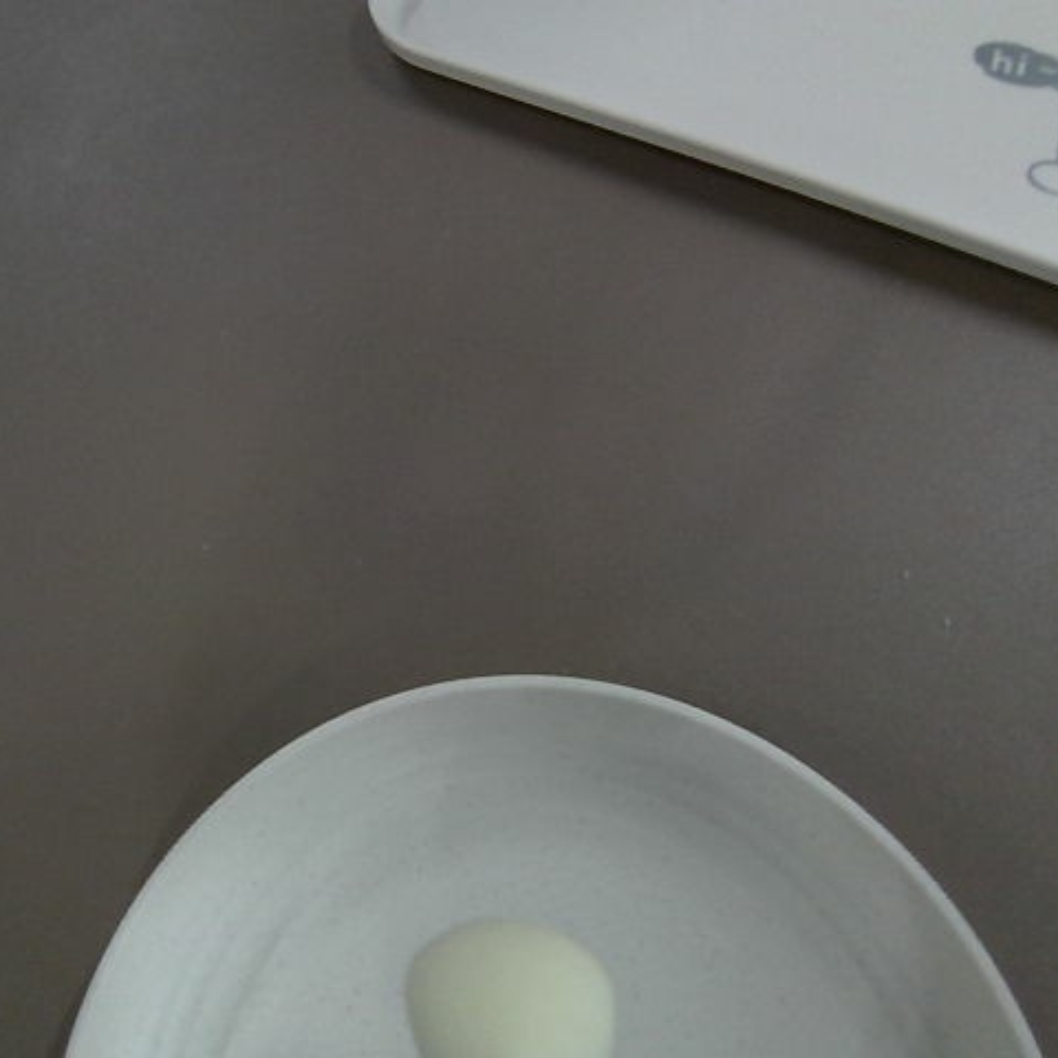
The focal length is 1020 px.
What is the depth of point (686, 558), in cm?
25.4
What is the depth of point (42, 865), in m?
0.245
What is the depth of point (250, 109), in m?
0.329
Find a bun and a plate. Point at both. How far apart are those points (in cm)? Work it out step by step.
Bun: at (508, 999), depth ≈ 21.4 cm
Plate: at (746, 858), depth ≈ 21.9 cm
Difference across the image ≈ 5.9 cm
Depth difference = 21.9 - 21.4 = 0.5 cm
Distance = √(difference across the image² + depth difference²) = √(5.9² + 0.5²) = 5.9 cm
